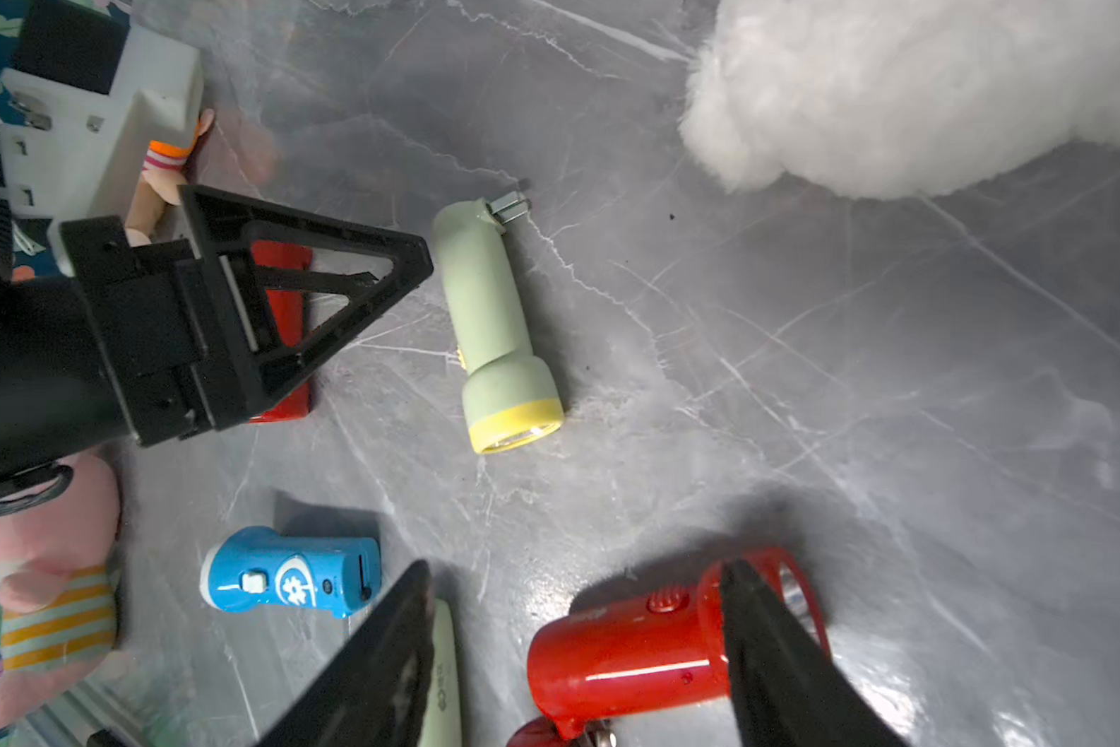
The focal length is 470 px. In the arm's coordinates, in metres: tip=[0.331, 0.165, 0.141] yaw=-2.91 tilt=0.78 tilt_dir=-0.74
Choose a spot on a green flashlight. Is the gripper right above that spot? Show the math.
Green flashlight: pixel (512, 407)
Going straight down, the gripper lands at: (712, 486)
Error right in the picture ≈ -0.081 m
Error up in the picture ≈ 0.029 m
Picture right, in the arm's axes = (cos(yaw), sin(yaw)) = (cos(-2.91), sin(-2.91)) = (-0.973, -0.230)
Picture up, in the arm's axes = (-sin(yaw), cos(yaw)) = (0.230, -0.973)
Move = error right * picture right + error up * picture up = -0.081 * (-0.973, -0.230) + 0.029 * (0.230, -0.973) = (0.085, -0.010) m
Goal = tip + move = (0.331, 0.165) + (0.085, -0.010) = (0.416, 0.155) m
Length of the move = sqrt(0.085^2 + (-0.010)^2) = 0.086 m
Lined up (within 0.02 m)? 0.086 >= 0.02, so no
